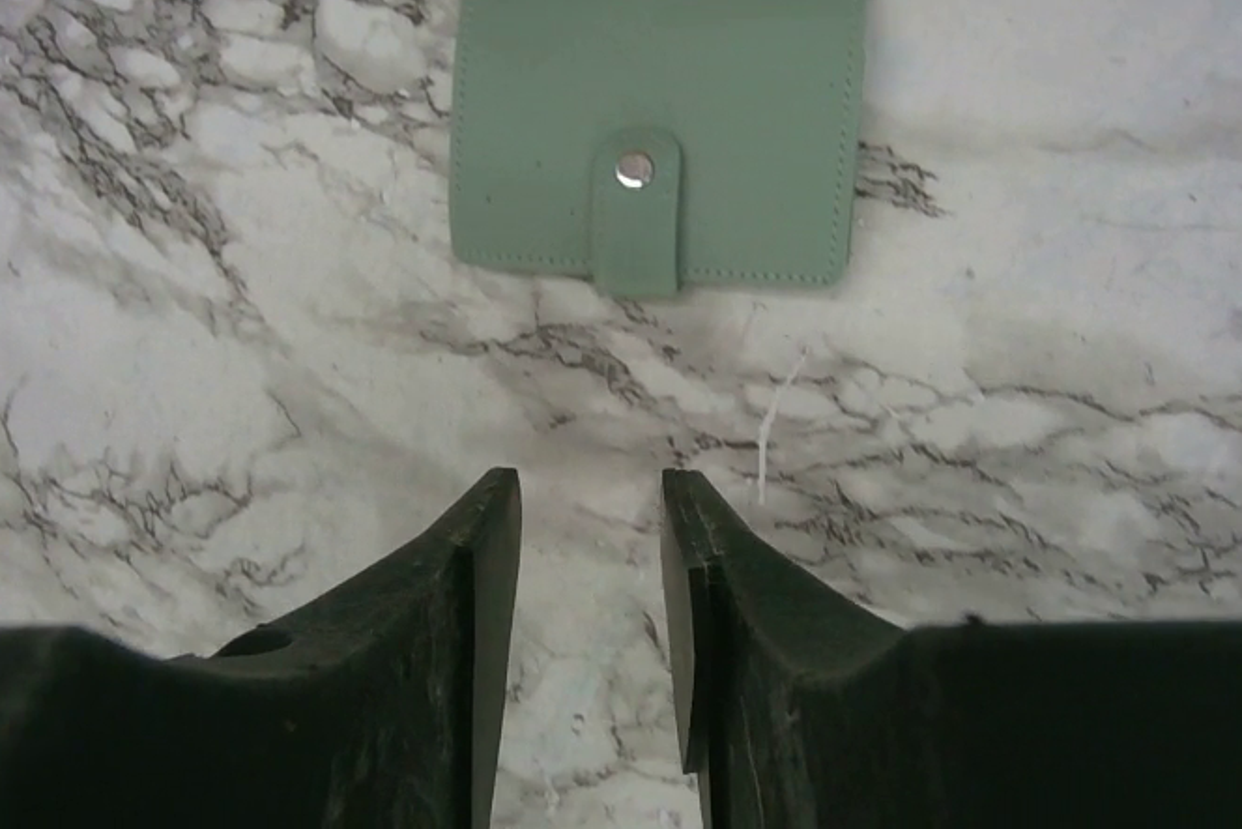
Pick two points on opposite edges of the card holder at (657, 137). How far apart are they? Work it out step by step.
True size ≈ 10.8 cm
Opposite edges: (452, 131), (858, 136)
Size in pixels = √((858 − 452)² + (136 − 131)²) = 406 px
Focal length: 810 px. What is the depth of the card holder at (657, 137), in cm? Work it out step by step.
Depth = focal length × true size / size in pixels = 810 × 10.8 / 406 = 21.5 cm
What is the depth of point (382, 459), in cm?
24.0
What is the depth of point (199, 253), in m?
0.249
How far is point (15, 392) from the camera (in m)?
0.266
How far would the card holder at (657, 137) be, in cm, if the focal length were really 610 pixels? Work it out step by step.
Depth = focal length × true size / size in pixels = 610 × 10.8 / 406 = 16.2 cm
